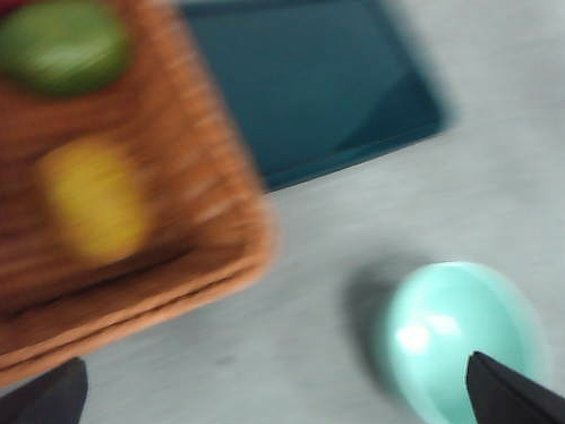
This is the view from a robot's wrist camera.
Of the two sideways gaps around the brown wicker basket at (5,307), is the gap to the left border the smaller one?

Yes

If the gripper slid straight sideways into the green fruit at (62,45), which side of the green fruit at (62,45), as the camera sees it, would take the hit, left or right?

Right

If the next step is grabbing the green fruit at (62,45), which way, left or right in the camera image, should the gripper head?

Left

